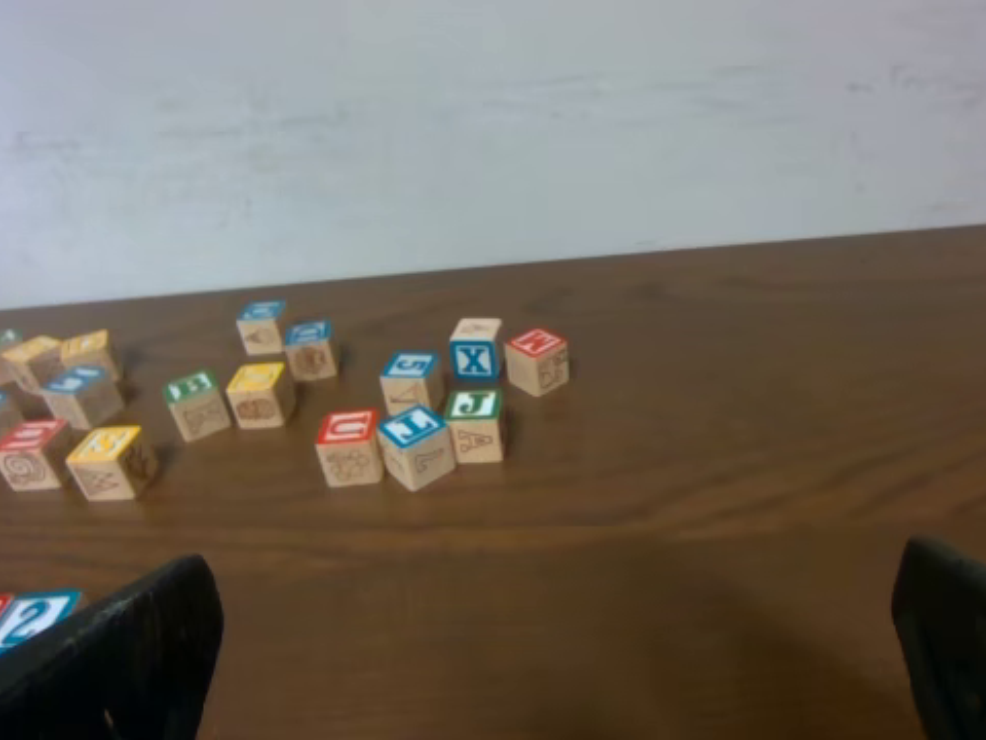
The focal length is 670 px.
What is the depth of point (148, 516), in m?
0.363
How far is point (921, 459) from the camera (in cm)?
35.1
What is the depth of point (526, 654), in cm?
27.3
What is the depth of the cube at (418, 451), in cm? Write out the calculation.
True size ≈ 3.9 cm
Edge pixels: (400, 415), (433, 480)
Apparent size = √((433 − 400)² + (480 − 415)²) = 73 px
Depth = focal length × true size ÷ apparent size = 670 × 3.9 ÷ 73 = 35.8 cm
